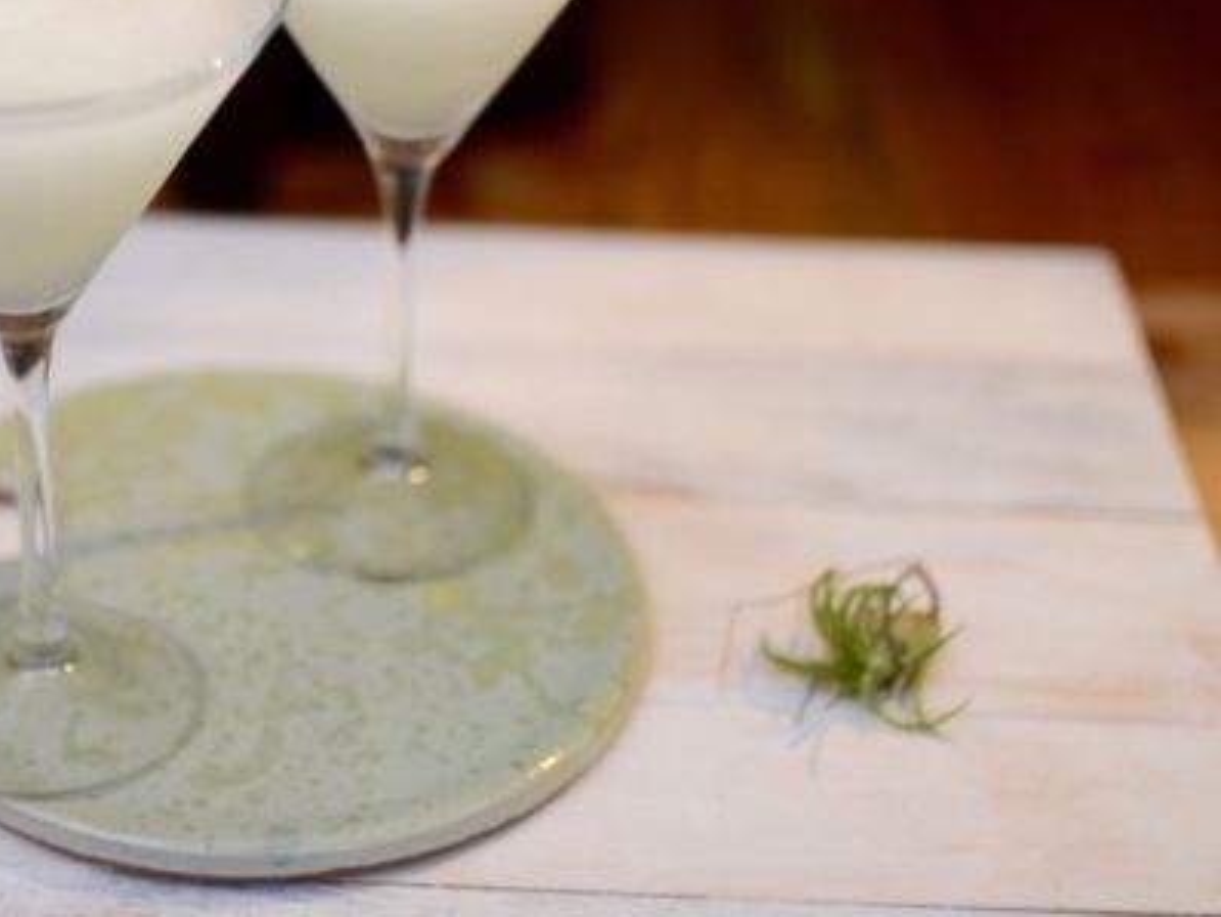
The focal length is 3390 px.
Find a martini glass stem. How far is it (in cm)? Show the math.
Location: (35, 492)
Edges: (26, 317), (44, 667)
Span in the image = √((44 − 26)² + (667 − 317)²) = 350 px
Actual span ≈ 7.6 cm
Distance from the camera = focal length × actual span / span in the image = 3390 × 7.6 / 350 = 73.6 cm
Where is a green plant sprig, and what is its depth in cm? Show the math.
Location: (875, 645)
Edges: (811, 584), (955, 716)
Span in the image = √((955 − 811)² + (716 − 584)²) = 195 px
Actual span ≈ 4.3 cm
Distance from the camera = focal length × actual span / span in the image = 3390 × 4.3 / 195 = 74.8 cm
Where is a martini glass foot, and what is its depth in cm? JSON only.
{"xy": [44, 703], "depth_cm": 74.2}
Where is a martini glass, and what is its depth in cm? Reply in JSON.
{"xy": [19, 213], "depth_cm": 66.1}
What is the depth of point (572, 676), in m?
0.75
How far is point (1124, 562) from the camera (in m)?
0.79
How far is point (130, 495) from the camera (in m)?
0.81
